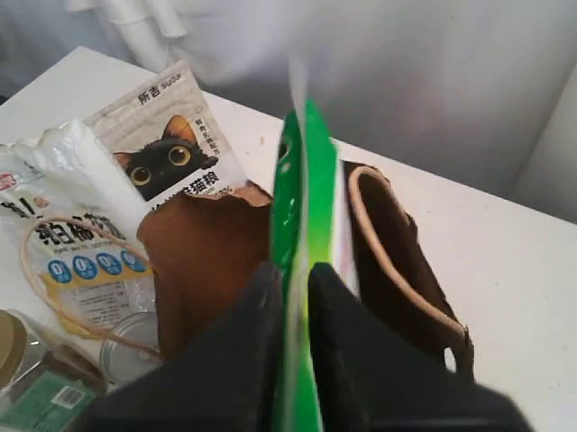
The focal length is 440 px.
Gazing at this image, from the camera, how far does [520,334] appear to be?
492 mm

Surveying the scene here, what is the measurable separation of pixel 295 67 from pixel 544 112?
0.426 metres

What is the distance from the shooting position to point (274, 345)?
0.298ft

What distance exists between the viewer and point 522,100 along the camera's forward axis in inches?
25.68

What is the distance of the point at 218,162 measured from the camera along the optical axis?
0.618m

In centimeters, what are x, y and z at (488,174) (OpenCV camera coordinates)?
(34.9, -4.1, 77.9)

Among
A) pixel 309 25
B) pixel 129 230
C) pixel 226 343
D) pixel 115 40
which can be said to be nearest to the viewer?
pixel 226 343

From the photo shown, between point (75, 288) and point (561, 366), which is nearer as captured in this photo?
point (561, 366)

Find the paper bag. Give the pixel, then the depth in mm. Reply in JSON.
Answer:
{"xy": [203, 256], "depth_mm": 373}

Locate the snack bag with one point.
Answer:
(306, 189)

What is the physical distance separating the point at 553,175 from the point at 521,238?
0.162 metres

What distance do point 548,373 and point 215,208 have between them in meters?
0.383

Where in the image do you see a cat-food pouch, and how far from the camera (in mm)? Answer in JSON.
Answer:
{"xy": [167, 148], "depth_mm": 572}

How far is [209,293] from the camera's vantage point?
35.9 centimetres

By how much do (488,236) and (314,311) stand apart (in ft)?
1.762

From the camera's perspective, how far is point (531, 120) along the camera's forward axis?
0.666 m

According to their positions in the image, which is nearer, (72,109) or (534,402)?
(534,402)

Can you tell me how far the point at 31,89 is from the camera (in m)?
1.014

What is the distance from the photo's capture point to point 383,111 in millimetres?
828

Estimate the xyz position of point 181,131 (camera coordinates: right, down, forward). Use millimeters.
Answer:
(-136, -85, 571)
